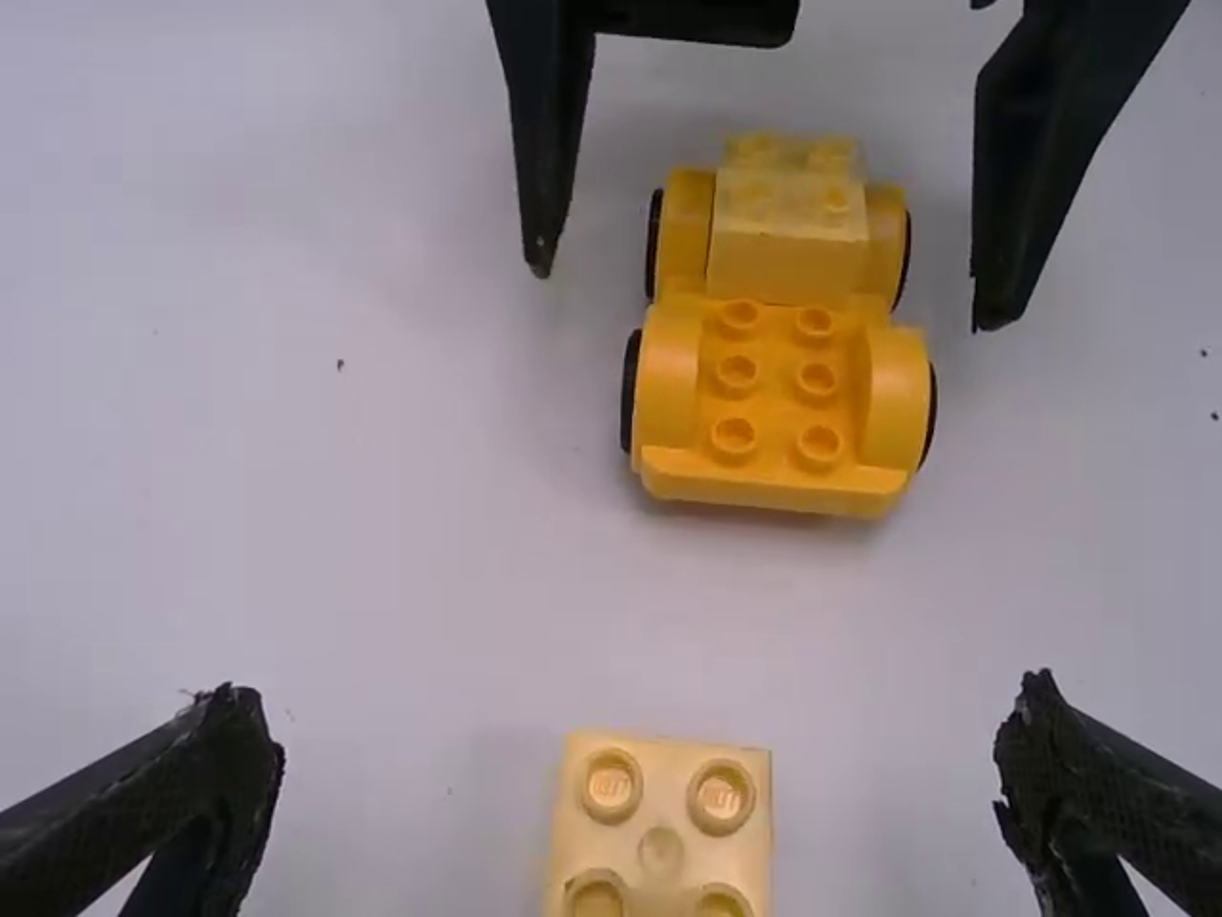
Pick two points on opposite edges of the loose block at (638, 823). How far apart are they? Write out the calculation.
Real size: about 3.2 cm
Endpoints: (550, 823), (772, 823)
Size in the image = 772 - 550 = 222 px
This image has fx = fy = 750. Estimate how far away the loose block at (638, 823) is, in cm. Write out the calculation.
Depth = focal length * real size / size in the image = 750 * 3.2 / 222 = 10.8 cm
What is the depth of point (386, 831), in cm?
12.6
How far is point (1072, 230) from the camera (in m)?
0.21
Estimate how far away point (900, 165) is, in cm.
22.9
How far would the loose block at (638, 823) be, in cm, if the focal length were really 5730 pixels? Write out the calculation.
Depth = focal length * real size / size in the image = 5730 * 3.2 / 222 = 82.6 cm
